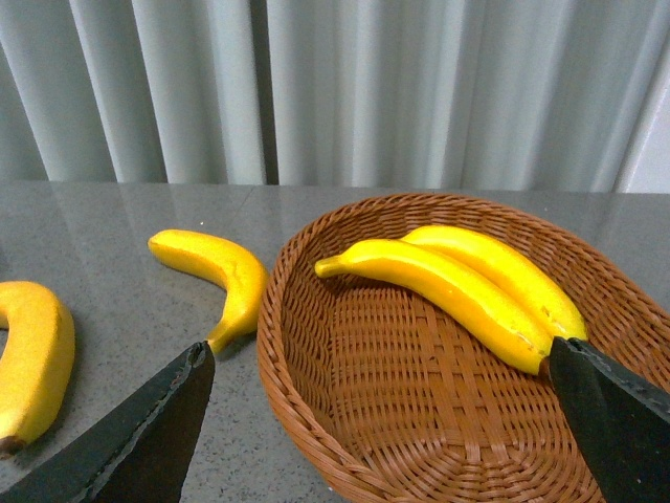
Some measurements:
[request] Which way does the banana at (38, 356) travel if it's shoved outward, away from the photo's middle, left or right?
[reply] left
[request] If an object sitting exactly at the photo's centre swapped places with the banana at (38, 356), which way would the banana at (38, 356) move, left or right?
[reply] right
